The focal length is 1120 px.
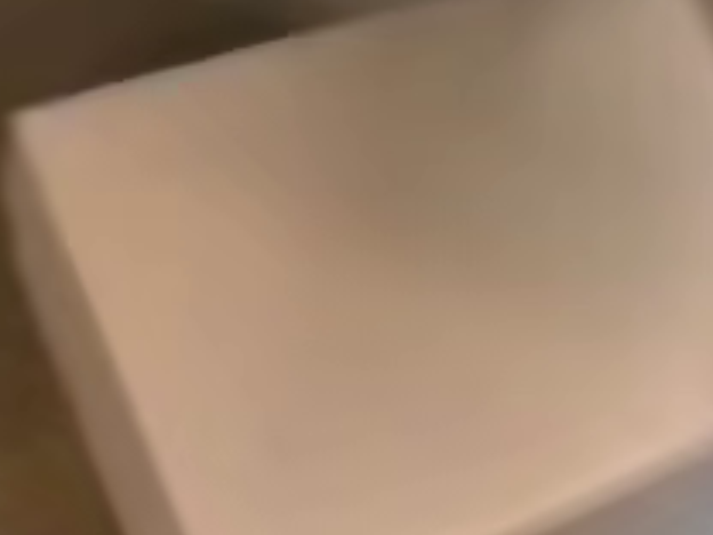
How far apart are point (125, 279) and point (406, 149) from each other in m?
0.080

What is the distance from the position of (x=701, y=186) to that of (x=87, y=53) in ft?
0.676

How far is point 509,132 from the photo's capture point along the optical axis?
0.975 feet

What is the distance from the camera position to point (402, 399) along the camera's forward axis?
0.866ft

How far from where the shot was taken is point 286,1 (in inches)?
16.30

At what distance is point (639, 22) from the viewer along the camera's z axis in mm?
322

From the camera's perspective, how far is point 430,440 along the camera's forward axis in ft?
0.862

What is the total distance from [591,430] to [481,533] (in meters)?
0.040

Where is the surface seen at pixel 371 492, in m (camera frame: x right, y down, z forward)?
(0.003, 0.052, 0.254)

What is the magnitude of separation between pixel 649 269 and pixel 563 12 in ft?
0.247

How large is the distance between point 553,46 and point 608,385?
0.308 feet

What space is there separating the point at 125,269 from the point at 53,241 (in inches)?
0.87

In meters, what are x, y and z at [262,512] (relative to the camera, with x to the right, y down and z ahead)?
(-0.021, 0.055, 0.245)

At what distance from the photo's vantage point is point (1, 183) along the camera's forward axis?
1.180 ft

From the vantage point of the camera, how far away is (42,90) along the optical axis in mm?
375

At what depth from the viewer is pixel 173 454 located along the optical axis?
244 millimetres

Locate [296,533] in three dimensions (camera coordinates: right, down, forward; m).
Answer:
(-0.014, 0.060, 0.246)

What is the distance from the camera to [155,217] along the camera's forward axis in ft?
0.858
